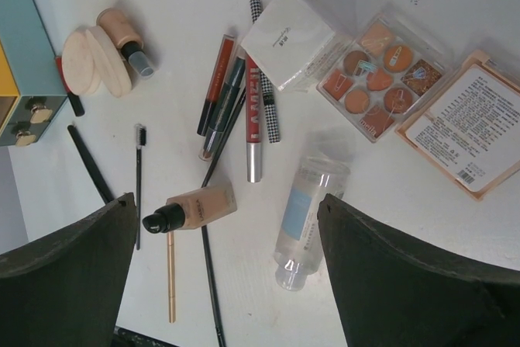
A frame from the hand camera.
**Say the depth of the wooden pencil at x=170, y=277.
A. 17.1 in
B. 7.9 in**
A

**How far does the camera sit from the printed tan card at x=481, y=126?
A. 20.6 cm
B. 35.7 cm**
A

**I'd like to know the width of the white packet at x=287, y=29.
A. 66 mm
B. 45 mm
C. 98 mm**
A

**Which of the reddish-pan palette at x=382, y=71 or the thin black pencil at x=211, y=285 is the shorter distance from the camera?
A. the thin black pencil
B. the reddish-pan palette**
B

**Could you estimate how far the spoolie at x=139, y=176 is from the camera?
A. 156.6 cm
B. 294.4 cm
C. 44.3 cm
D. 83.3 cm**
C

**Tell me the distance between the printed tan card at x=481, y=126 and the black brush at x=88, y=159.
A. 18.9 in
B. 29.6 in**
A

